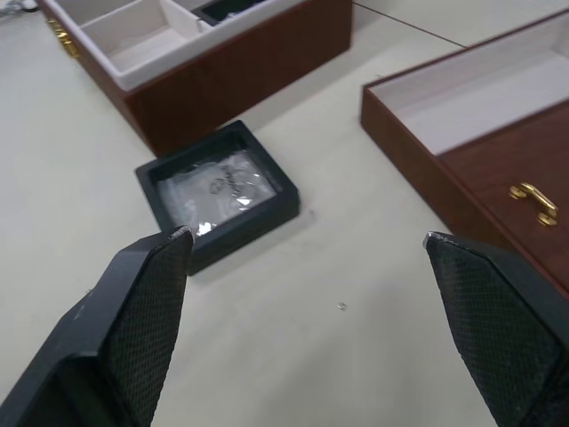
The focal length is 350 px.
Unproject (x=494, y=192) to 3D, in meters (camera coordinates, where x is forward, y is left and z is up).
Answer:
(0.150, -0.093, 0.011)

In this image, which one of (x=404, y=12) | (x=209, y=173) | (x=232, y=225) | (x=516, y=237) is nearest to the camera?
(x=516, y=237)

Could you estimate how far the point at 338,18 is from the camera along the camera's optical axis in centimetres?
23.8

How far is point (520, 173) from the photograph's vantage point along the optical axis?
154mm

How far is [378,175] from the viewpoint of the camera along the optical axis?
196 mm

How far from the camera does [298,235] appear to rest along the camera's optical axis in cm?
18.0

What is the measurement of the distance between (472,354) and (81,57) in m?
0.292

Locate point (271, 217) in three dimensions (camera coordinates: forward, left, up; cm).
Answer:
(17.6, 0.6, 0.0)

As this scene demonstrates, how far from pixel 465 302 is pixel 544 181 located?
0.105m

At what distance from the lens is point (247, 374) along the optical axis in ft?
0.477

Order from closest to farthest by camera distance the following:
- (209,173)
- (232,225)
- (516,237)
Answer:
(516,237), (232,225), (209,173)

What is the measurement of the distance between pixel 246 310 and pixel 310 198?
70 millimetres

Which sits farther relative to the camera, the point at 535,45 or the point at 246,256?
the point at 535,45

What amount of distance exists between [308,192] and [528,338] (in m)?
0.141

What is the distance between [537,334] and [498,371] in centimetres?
1.6

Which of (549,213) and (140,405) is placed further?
(549,213)

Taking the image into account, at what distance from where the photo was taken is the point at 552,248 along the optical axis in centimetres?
13.3

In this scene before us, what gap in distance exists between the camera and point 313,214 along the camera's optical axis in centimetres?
18.6

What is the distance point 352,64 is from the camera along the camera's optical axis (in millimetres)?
256

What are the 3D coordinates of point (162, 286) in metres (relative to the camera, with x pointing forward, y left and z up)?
(0.077, 0.027, -0.015)

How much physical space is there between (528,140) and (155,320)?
182mm

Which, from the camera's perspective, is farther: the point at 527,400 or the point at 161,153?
the point at 161,153

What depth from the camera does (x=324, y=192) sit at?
193 millimetres
